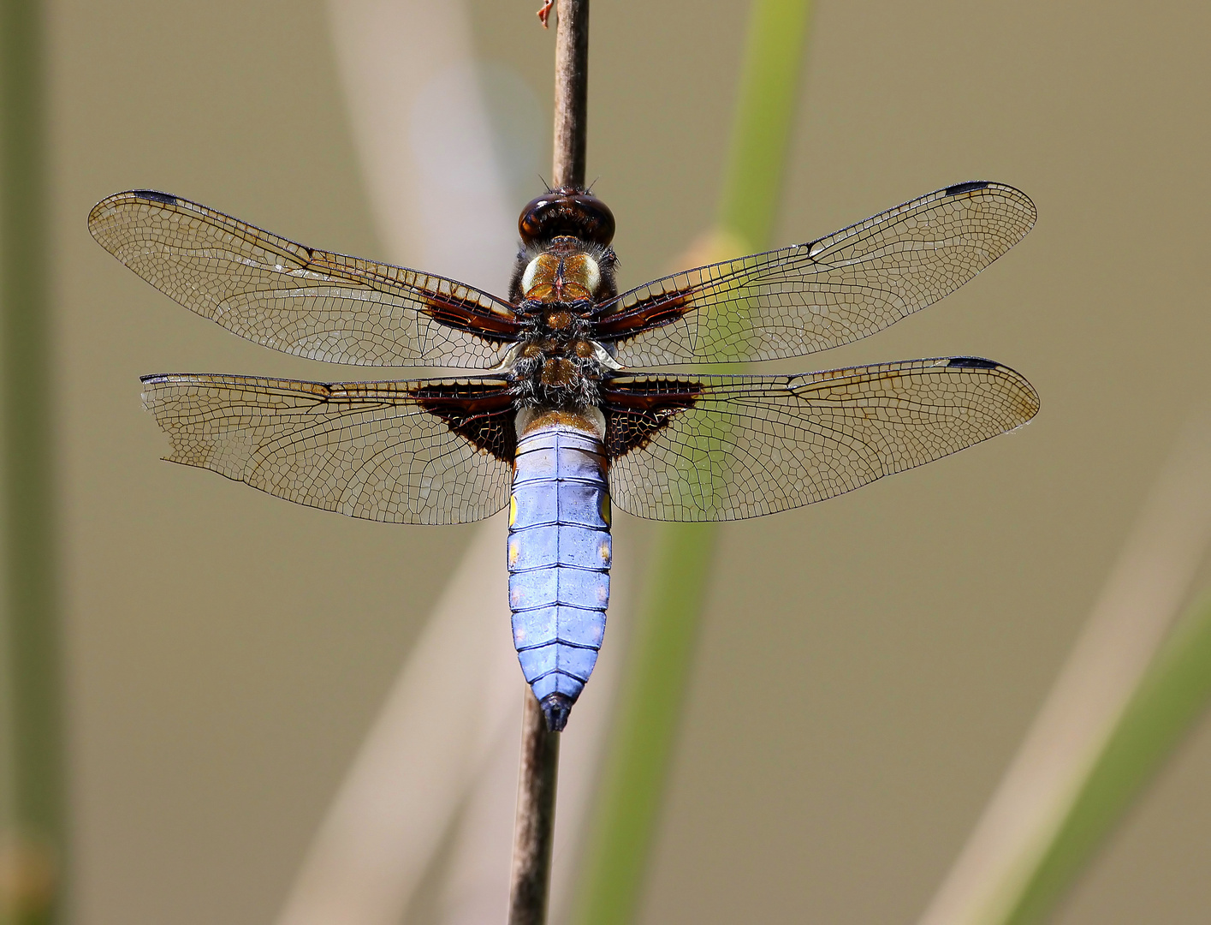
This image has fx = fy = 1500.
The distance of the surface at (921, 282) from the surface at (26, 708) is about 74 millimeters.
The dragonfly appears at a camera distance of 115 millimeters.
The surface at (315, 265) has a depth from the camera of 118 millimeters.
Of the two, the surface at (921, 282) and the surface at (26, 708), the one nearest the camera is the surface at (26, 708).
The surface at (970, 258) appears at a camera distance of 118 millimeters.
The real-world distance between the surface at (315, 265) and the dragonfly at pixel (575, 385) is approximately 23 millimeters.
